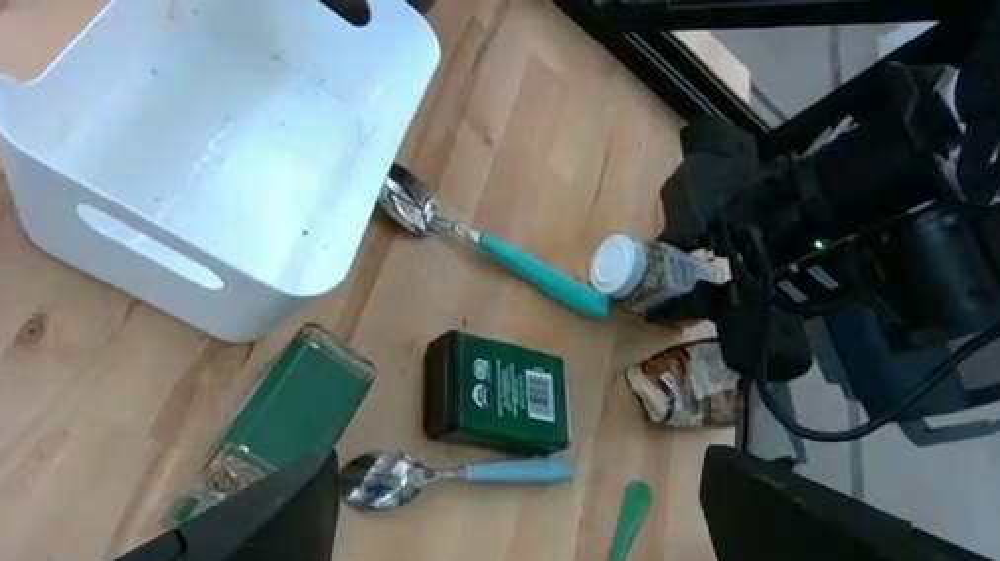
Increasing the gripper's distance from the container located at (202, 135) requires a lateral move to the right.
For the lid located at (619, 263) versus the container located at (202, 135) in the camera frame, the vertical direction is down.
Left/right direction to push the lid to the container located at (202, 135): left.
